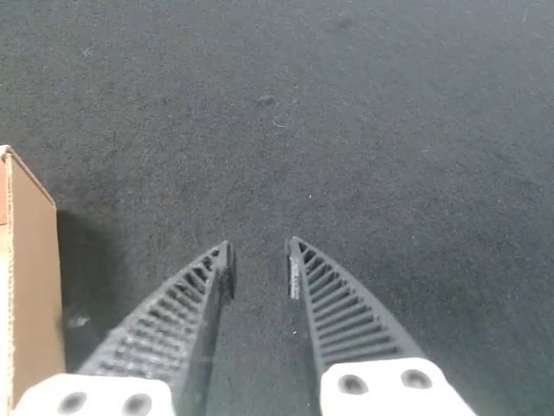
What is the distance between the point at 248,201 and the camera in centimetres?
22.8

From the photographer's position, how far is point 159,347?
0.089 m

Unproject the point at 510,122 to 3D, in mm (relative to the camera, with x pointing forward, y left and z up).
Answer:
(266, -161, 55)

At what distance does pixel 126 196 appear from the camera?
0.228 m

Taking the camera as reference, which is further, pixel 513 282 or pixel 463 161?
pixel 463 161

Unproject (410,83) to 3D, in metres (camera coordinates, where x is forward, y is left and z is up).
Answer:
(0.287, -0.102, 0.087)

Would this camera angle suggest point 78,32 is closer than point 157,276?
No

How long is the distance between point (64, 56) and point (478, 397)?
13.27 inches

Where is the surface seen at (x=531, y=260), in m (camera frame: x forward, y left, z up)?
(0.211, -0.139, -0.031)

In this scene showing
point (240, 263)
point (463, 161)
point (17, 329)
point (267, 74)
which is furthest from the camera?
point (267, 74)

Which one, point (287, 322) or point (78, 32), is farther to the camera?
point (78, 32)

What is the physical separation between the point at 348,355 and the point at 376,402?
14 mm

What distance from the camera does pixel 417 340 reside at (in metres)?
0.188

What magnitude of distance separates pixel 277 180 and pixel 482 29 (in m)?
0.231

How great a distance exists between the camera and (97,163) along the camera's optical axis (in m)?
0.240

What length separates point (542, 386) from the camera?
0.178 m

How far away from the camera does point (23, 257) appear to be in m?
0.149

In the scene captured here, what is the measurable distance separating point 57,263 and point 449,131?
9.70 inches

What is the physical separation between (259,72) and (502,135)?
0.172 metres

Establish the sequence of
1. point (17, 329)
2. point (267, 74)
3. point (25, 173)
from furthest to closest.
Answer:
point (267, 74) > point (25, 173) > point (17, 329)

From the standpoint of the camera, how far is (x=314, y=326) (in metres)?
0.096

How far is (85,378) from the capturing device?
0.079 m

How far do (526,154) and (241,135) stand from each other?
0.183 m
